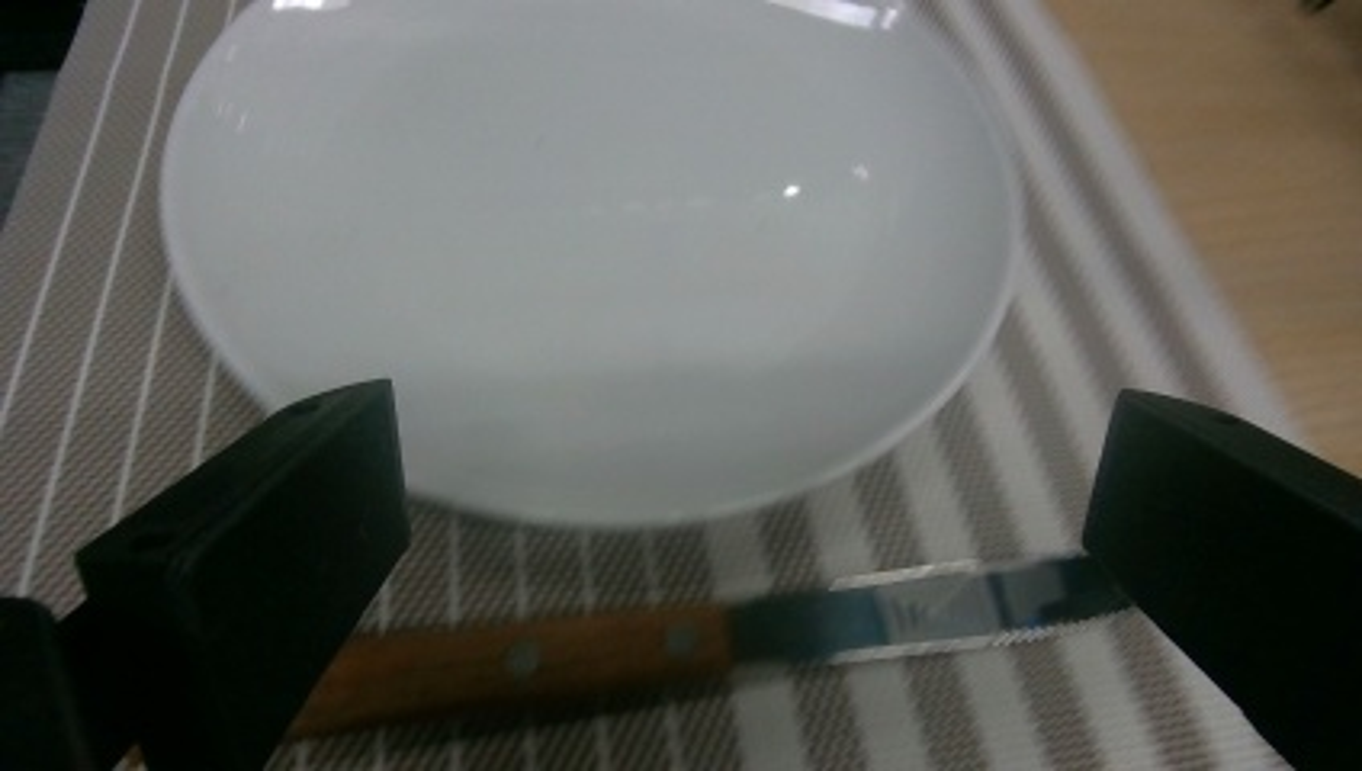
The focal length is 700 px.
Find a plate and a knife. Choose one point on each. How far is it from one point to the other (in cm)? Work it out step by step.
Plate: pixel (595, 242), depth ≈ 17.5 cm
Knife: pixel (676, 640), depth ≈ 12.5 cm
Gap in the image plane ≈ 8.4 cm
Depth gap = 17.5 - 12.5 = 5.0 cm
Total distance = sqrt(gap in the image plane^2 + depth gap^2) = sqrt(8.4^2 + 5.0^2) = 9.8 cm
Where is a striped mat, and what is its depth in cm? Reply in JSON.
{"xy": [97, 322], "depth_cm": 15.5}
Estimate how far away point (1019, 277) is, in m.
0.19
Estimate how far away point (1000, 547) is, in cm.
15.0
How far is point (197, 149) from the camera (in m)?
0.16
